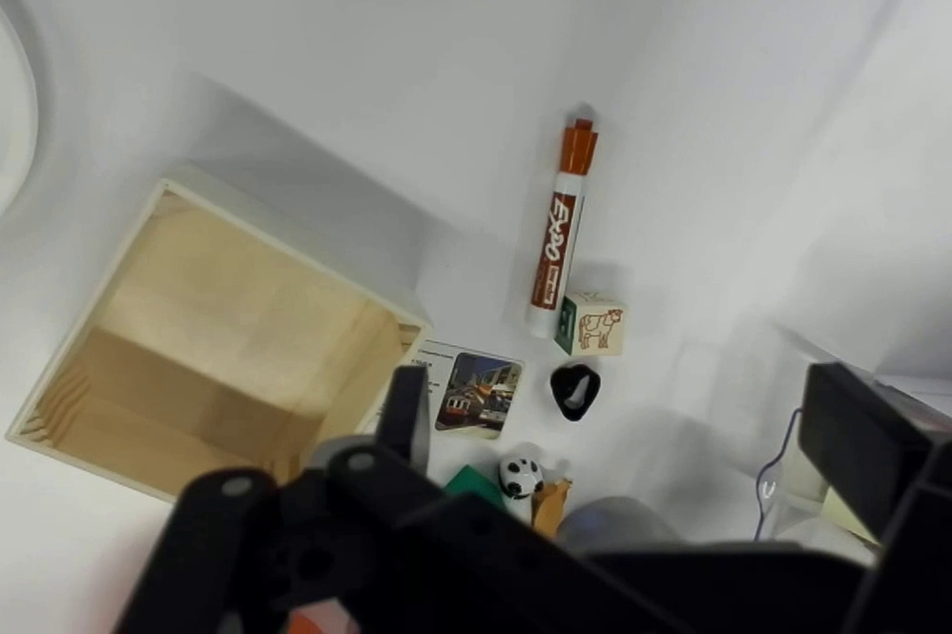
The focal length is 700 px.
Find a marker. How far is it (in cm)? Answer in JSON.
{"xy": [557, 234], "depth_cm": 37.7}
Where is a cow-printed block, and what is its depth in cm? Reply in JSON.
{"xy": [595, 327], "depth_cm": 38.6}
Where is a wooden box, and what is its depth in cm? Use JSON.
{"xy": [196, 310], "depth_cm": 35.7}
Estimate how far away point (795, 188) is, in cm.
42.4
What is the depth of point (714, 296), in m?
0.435
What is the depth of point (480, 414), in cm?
42.2
